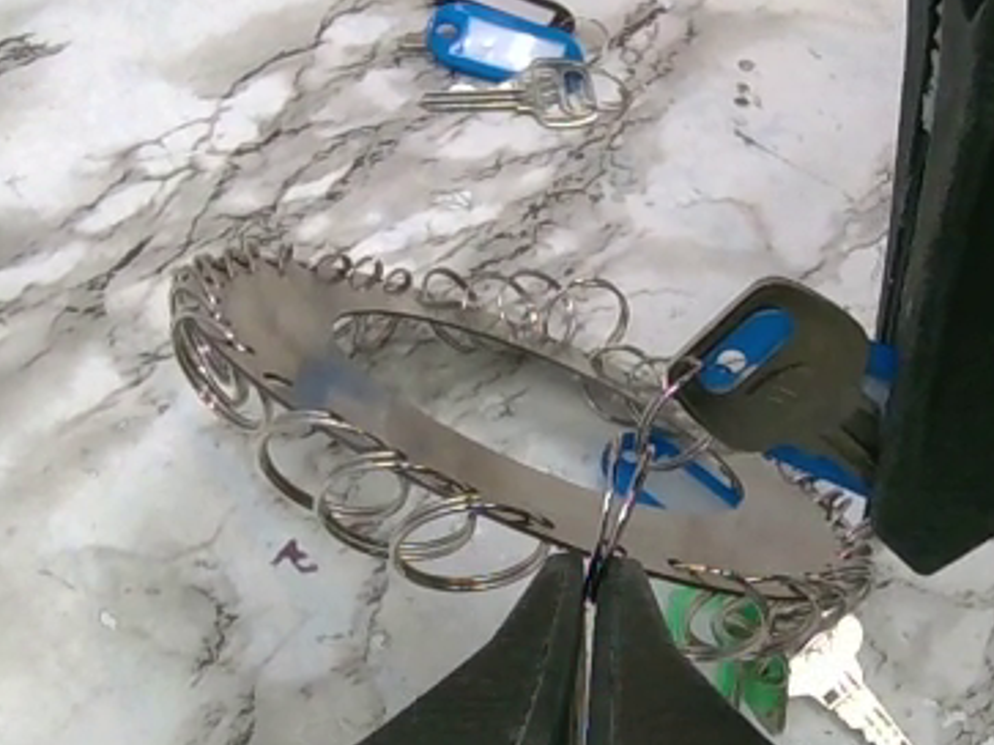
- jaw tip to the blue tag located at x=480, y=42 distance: 0.230m
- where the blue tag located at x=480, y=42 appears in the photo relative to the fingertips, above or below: above
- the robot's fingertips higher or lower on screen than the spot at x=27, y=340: lower
